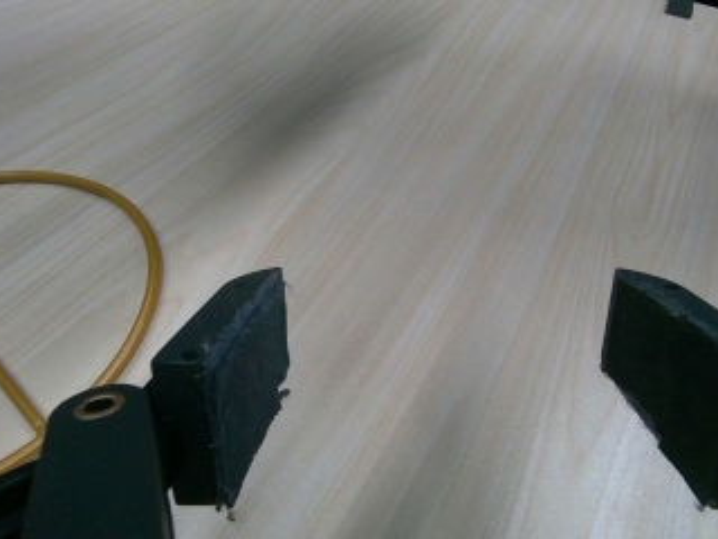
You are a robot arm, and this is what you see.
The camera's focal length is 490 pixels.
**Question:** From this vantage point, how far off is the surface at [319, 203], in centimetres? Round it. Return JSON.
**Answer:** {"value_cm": 25}

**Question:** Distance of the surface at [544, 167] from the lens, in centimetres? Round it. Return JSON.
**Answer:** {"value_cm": 26}

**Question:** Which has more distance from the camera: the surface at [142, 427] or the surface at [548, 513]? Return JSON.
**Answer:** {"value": "surface at [548, 513]"}

